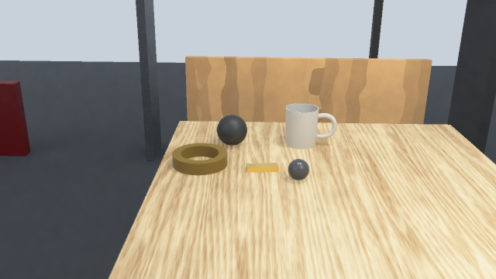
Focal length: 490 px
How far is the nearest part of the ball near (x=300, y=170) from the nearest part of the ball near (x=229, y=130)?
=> 6.5 inches
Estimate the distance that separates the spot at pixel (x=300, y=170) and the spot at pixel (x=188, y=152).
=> 9.6 inches
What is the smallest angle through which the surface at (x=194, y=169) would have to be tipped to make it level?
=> 90°
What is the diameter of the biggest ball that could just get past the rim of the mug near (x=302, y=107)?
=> 2.7 inches
